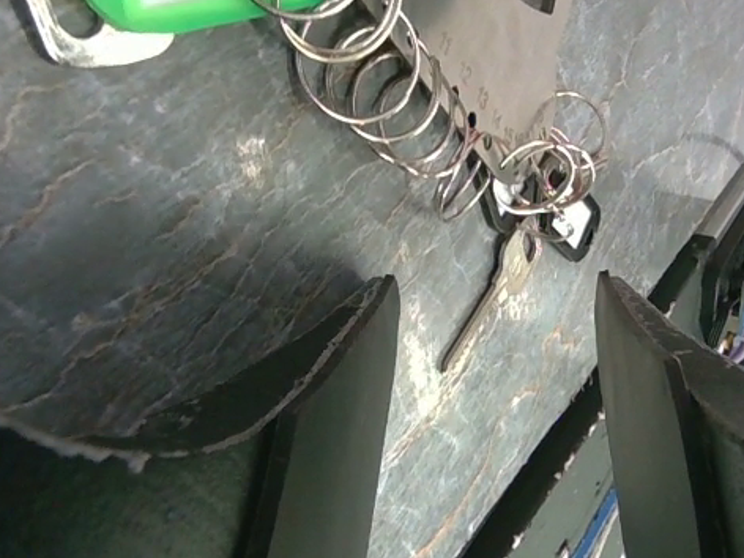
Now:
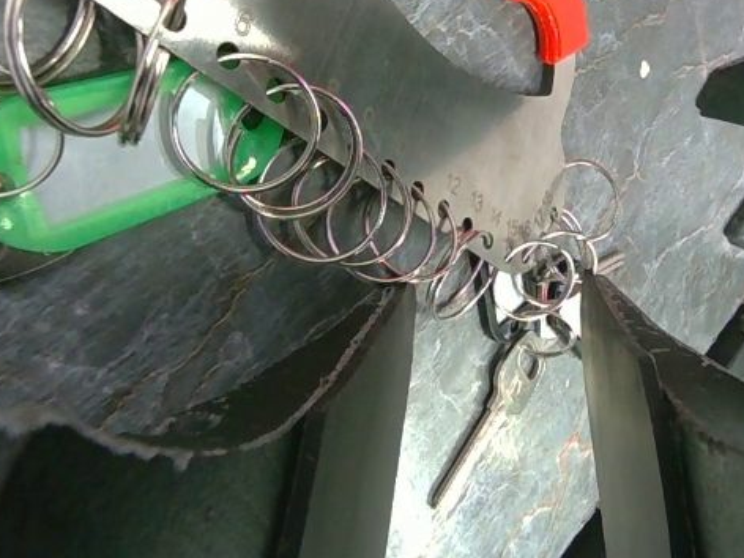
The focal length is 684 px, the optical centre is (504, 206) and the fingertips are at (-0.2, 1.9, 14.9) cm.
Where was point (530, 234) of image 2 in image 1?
[524, 141]
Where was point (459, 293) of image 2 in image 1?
[460, 192]
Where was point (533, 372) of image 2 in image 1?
[531, 255]
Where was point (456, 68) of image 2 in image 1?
out of view
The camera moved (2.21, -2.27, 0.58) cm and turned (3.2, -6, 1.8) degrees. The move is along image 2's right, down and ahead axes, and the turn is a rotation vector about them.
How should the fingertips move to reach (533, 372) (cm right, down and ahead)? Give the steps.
Same point in image 1: (531, 255)
Lens distortion: small
Corrected for the turn = (531, 255) rotated by (-3.2, 6, -1.8) degrees = (606, 292)
Parallax in y = 292 - 372 = -80 px
Pixels from centre = 292 - 206 = 86 px
Depth = (focal length * move down - pixels from centre * move ahead) / parallax = (684 * (-2.27) - 86 * 0.58) / (-80) = (-1552.68 - 49.88) / (-80) = -1602.56 / (-80) = 20.0 cm
Right of the camera = (x - centre x) * depth / focal length = (533 - 504) * 20.0 / 684 = 0.8 cm
Down from the camera = (y - centre y) * depth / focal length = (372 - 206) * 20.0 / 684 = 4.9 cm
From the fingertips = (right, down, depth) - fingertips = (0.8, 4.9, 20.0) - (-0.2, 1.9, 14.9) = (1.0, 3.0, 5.1) cm
If I closed now, would that point be between the fingertips? no
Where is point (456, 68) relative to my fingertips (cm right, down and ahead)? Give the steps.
Same point in image 1: out of view, so can't triangulate
Depth by eye ≈ 15.8 cm
Right of the camera = (x - centre x) * depth / focal length = (456 - 504) * 15.8 / 684 = -1.1 cm
Down from the camera = (y - centre y) * depth / focal length = (68 - 206) * 15.8 / 684 = -3.2 cm
From the fingertips = (right, down, depth) - fingertips = (-1.1, -3.2, 15.8) - (-0.2, 1.9, 14.9) = (-0.9, -5.1, 0.9) cm
If I closed now, would that point be between the fingertips? no
